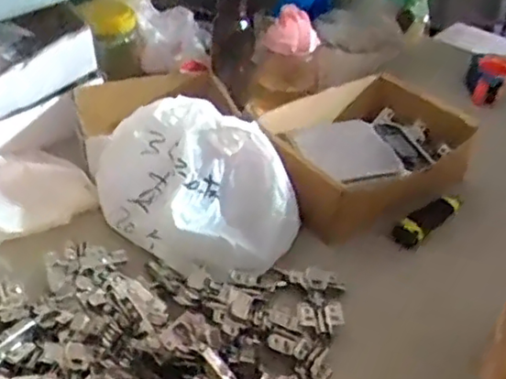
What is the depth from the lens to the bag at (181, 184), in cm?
85.9
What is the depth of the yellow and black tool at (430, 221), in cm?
96.7
